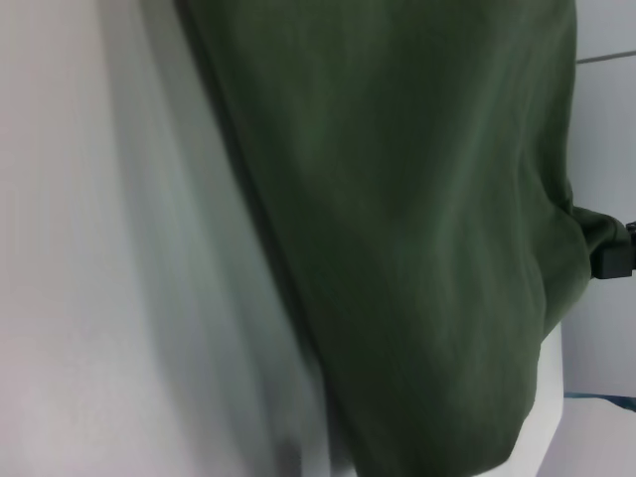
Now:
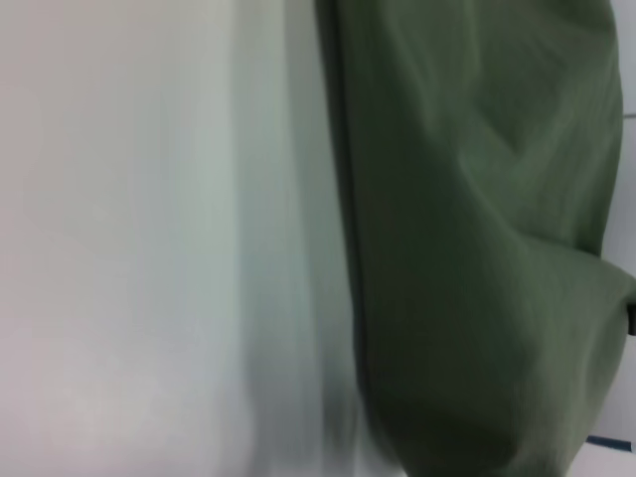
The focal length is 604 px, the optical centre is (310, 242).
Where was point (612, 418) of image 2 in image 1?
[596, 378]
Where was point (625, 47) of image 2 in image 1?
out of view
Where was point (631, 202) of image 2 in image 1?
[598, 153]
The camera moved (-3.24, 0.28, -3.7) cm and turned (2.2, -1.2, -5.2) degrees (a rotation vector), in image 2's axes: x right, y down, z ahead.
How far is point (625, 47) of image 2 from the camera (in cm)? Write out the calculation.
Same point in image 1: out of view, so can't triangulate
Estimated depth ≈ 69.5 cm
